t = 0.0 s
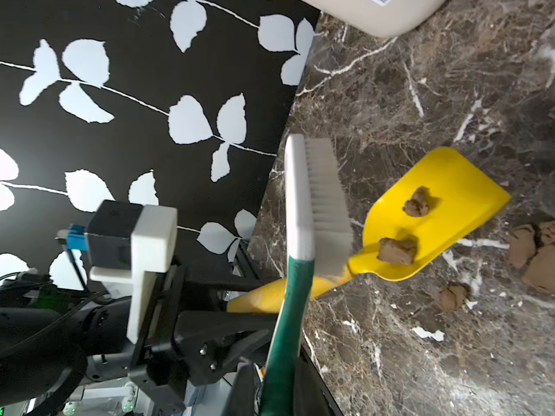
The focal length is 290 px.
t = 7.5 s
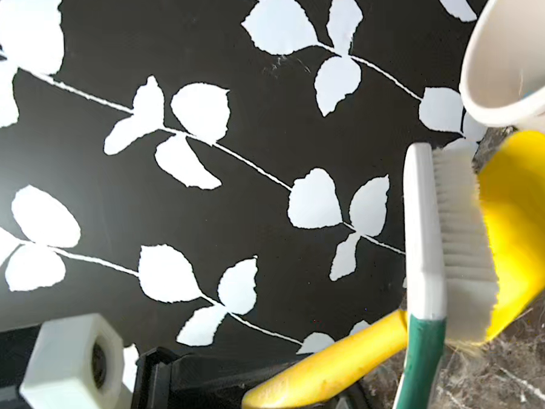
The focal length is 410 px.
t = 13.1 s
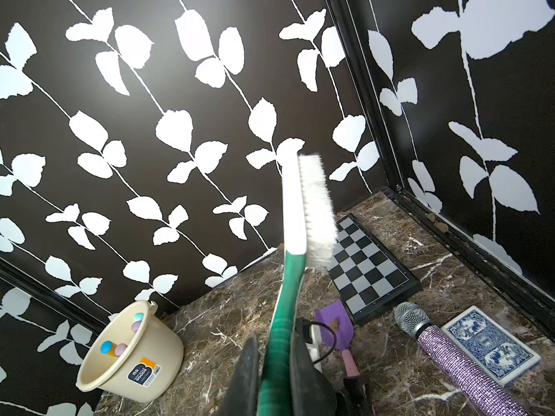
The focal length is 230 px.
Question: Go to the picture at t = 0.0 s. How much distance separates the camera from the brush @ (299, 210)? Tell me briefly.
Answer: Its depth is about 13.0 cm.

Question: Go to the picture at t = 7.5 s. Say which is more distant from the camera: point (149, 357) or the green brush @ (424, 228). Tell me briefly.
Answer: That's point (149, 357).

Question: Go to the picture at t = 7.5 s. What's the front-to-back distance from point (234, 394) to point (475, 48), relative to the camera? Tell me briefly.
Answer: Around 17.1 cm, I think.

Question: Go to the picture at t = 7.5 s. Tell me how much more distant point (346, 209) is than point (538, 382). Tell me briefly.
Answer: Point (346, 209) is 33.9 cm farther back.

